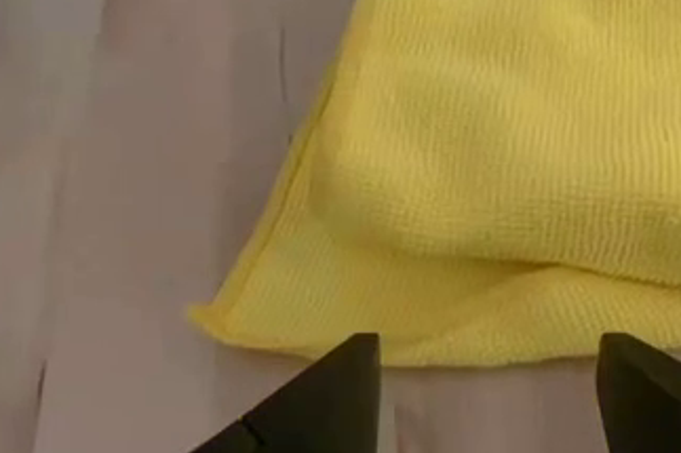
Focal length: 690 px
Is the soft yellow microfiber towel at (x=639, y=142) leftwards compared to the claw? No.
Along the tool's pointing axis, how far past the tip is the soft yellow microfiber towel at (x=639, y=142) (millimeters)? About 61mm.
